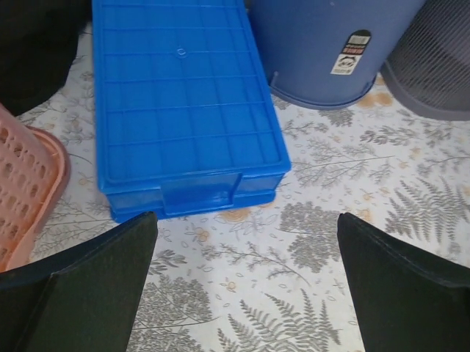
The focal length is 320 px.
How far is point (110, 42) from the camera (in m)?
0.354
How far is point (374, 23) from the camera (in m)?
0.363
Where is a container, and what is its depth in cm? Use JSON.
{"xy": [327, 40], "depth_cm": 38.4}
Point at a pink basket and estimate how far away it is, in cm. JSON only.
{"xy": [3, 159], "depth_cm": 26.9}
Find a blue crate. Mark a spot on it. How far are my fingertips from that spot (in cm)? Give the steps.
Where the fingertips would meet: pixel (248, 219), depth ≈ 14.9 cm
Blue crate: pixel (193, 159), depth ≈ 31.4 cm
Ahead = object depth - fingertip depth = 31.4 - 14.9 = 16.5 cm
Right of the fingertips ≈ -5.7 cm
Down from the fingertips ≈ -3.9 cm
Straight-line distance = sqrt(ahead^2 + right^2 + down^2) = sqrt(16.5^2 + (-5.7)^2 + (-3.9)^2) = 17.9 cm
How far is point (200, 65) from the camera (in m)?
0.366
